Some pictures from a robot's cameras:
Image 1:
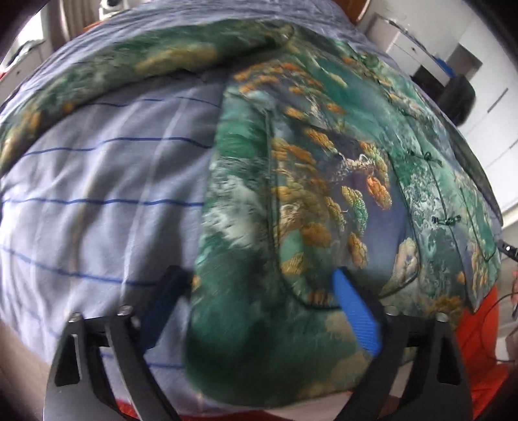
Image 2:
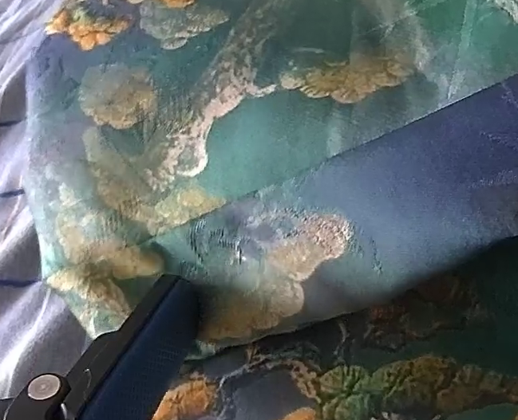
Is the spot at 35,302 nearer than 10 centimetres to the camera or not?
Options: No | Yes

No

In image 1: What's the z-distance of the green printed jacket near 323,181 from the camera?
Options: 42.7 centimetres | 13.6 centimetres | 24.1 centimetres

13.6 centimetres

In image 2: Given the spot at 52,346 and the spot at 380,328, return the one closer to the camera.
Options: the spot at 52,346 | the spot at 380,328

the spot at 380,328

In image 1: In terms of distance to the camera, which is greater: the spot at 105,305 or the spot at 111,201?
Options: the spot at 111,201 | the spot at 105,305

the spot at 111,201

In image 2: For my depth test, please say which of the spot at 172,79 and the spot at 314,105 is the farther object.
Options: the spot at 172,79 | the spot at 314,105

the spot at 172,79

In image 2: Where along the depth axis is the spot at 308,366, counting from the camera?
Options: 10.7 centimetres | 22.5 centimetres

10.7 centimetres

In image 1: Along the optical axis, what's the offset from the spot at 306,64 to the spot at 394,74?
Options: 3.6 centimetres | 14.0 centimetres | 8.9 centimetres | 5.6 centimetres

14.0 centimetres

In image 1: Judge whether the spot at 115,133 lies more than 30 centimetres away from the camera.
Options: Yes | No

No

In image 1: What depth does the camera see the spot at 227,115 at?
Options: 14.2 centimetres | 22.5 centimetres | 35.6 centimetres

14.2 centimetres

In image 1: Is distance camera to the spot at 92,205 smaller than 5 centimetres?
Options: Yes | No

No

